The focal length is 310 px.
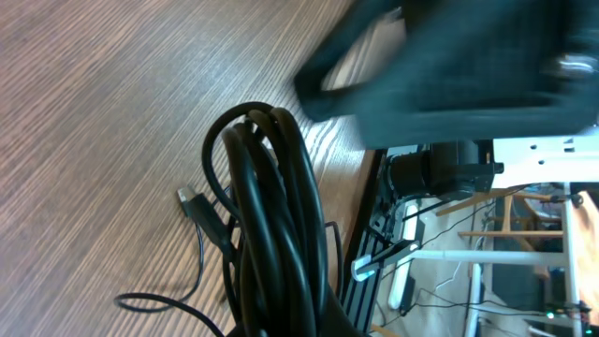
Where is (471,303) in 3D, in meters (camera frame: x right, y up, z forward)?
(1.279, -1.005, 2.246)

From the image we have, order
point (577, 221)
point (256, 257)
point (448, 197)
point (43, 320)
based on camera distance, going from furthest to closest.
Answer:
point (577, 221), point (448, 197), point (43, 320), point (256, 257)

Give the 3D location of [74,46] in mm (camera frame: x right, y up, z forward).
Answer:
(-194, 106, 257)

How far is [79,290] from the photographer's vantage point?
9.17 inches

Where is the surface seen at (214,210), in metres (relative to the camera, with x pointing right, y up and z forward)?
(-0.081, -0.039, 0.288)

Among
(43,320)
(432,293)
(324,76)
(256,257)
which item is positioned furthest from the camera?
(432,293)

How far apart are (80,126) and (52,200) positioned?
0.063m

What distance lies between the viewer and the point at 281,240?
70mm

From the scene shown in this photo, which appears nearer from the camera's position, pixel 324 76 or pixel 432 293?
pixel 324 76

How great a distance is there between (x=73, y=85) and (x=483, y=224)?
113.76 inches

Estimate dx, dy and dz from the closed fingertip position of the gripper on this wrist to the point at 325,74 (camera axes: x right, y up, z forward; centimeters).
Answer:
(0.9, 6.5, 0.4)

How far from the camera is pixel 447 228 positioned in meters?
2.158

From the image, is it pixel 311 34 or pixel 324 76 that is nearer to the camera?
pixel 324 76

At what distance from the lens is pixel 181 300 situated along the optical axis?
0.907 feet

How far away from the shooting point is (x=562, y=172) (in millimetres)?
317

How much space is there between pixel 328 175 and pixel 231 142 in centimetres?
34.3

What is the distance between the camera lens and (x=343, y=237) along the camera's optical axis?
0.416 metres

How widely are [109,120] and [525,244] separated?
2657mm

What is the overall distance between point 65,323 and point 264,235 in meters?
0.250

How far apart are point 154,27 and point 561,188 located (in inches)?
61.99

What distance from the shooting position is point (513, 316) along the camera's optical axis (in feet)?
7.112

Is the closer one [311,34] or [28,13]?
[28,13]

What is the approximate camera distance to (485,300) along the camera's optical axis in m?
2.321

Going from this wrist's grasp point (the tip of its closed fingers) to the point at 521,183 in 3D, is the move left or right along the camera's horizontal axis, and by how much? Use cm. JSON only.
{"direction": "right", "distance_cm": 24.9}

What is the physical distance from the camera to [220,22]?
350 mm

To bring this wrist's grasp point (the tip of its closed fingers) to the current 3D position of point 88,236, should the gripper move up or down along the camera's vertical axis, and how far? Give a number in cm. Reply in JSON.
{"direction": "down", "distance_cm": 2.0}

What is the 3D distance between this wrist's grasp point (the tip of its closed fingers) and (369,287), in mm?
360
